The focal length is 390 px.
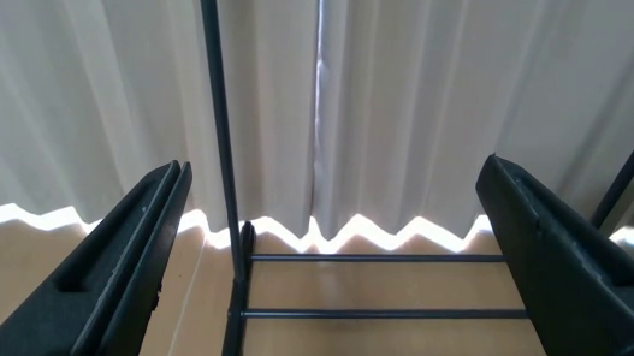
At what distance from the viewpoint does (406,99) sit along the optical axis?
2.546ft

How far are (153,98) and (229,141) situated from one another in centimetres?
26.4

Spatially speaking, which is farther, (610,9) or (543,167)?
(543,167)

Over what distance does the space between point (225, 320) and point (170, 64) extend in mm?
542

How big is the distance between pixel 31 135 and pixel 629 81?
4.123ft

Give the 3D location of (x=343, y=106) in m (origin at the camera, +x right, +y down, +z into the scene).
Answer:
(0.050, -0.144, 0.790)

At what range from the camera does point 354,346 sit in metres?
0.79

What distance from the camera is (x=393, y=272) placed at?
3.100 feet

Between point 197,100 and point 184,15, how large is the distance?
16.3cm

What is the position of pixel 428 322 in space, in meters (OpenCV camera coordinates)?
(0.237, 0.310, 0.840)

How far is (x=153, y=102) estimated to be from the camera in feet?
2.65

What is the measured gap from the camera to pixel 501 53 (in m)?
0.72

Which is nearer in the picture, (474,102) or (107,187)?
(474,102)

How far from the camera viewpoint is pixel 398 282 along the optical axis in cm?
92.3

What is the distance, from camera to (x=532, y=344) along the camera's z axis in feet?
2.66

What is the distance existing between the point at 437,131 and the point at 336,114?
228 mm

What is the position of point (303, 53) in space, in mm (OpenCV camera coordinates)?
(-27, -228, 721)

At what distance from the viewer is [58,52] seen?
76.4cm

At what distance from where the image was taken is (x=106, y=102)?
2.705 feet

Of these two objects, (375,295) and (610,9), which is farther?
(375,295)

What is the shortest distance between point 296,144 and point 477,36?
0.40m
